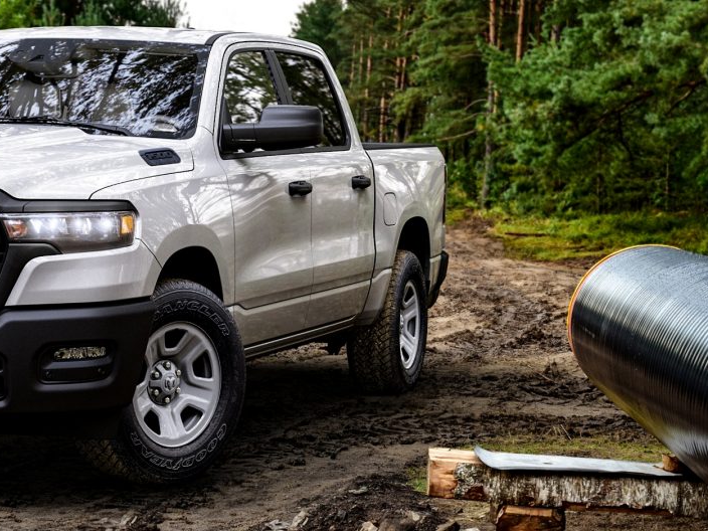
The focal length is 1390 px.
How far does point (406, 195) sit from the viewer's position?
8572 mm

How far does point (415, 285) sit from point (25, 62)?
3.19 m

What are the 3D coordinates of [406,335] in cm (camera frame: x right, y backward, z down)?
(33, -891, 44)

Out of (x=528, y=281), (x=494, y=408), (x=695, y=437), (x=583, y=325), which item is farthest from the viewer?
(x=528, y=281)

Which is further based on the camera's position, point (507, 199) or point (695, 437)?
point (507, 199)

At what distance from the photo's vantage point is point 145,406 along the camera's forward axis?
5.66 metres

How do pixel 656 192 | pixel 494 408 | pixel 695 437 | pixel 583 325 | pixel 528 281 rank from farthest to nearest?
pixel 656 192 > pixel 528 281 > pixel 494 408 > pixel 583 325 > pixel 695 437

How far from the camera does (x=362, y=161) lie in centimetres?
793

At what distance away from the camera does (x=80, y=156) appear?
18.2 ft

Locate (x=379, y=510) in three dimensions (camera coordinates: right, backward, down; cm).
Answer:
(10, -534, 94)

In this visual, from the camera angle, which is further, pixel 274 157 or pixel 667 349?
pixel 274 157

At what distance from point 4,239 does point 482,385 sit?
15.7 ft

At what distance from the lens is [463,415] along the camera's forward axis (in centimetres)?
802

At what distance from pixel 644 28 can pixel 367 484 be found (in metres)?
13.3

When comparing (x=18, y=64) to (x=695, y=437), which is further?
(x=18, y=64)

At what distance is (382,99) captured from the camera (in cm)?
6740

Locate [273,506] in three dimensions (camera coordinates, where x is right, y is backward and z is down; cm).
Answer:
(-32, -555, 96)

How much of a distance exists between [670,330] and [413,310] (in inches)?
161

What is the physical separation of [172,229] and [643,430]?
3235 millimetres

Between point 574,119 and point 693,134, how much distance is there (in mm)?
1780

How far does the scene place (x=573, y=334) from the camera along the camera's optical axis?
20.8 ft

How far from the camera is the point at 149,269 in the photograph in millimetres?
5407

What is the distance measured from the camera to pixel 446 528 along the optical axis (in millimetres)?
4987
